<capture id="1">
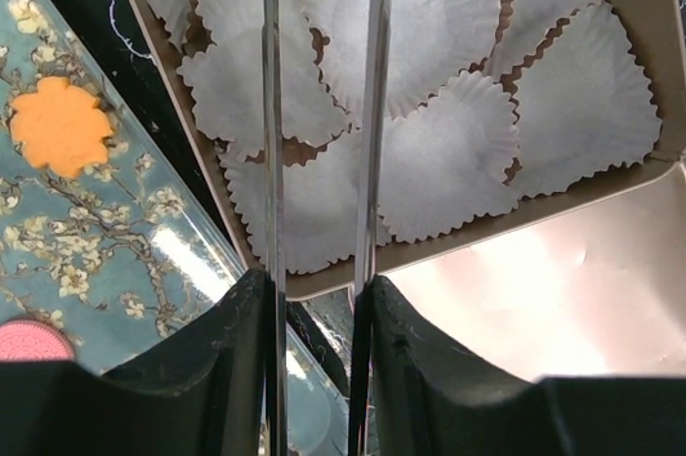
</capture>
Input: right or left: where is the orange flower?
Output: left
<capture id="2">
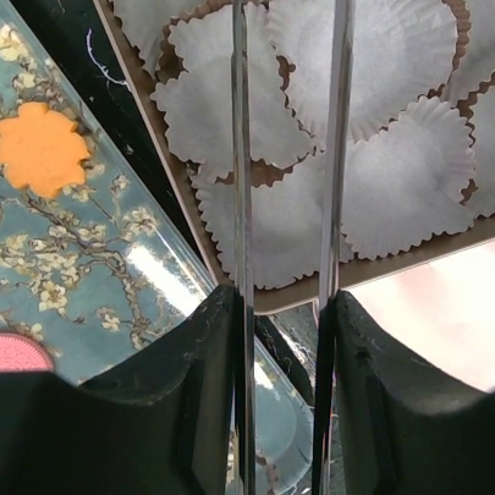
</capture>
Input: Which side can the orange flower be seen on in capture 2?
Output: left
